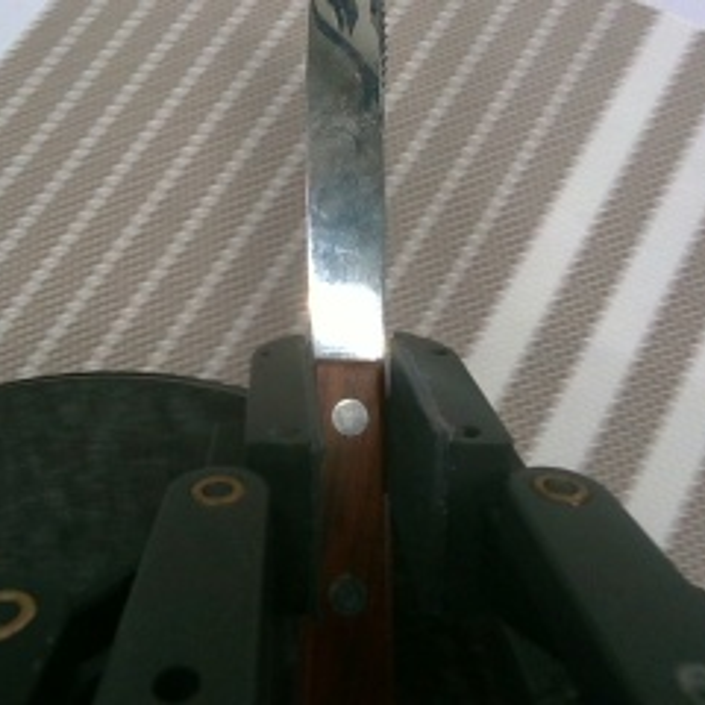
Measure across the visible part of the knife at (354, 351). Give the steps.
Real span ~ 1.0 cm
Edges: (312, 351), (383, 351)
Span in pixels = 383 - 312 = 71 px
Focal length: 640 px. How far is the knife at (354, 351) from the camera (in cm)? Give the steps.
Distance = focal length * real span / span in pixels = 640 * 1.0 / 71 = 9.0 cm
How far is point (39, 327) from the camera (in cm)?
15.8
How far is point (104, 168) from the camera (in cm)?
16.9
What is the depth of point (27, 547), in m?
0.127
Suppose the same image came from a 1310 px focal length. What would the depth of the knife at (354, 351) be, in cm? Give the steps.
Distance = focal length * real span / span in pixels = 1310 * 1.0 / 71 = 18.5 cm
